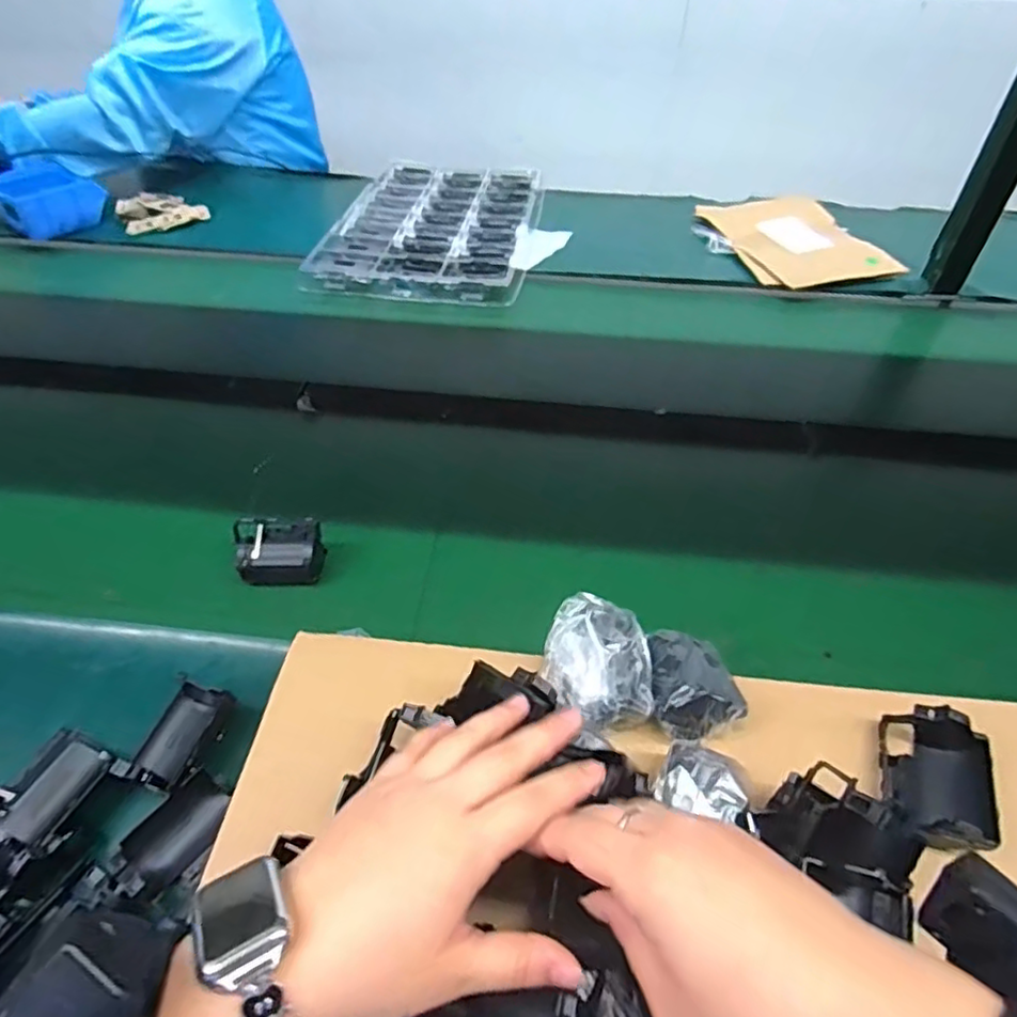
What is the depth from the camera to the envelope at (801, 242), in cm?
100.0
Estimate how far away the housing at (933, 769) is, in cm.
37.2
